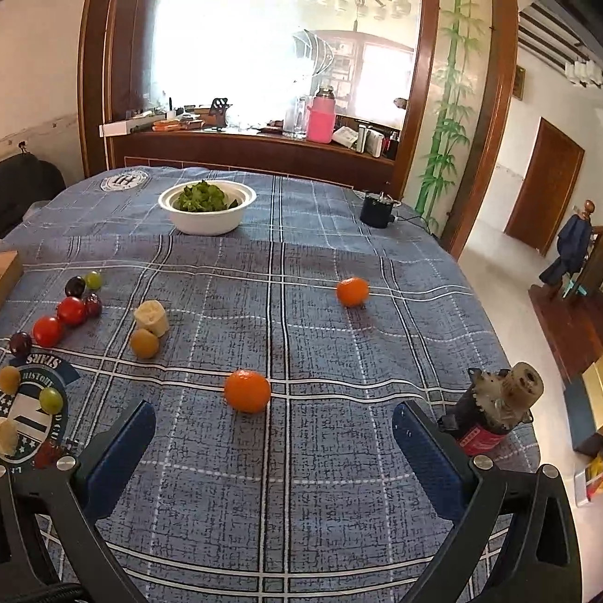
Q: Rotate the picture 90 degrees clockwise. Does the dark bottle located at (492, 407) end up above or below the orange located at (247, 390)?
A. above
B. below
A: B
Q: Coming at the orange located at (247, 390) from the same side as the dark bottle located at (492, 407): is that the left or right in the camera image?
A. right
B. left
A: A
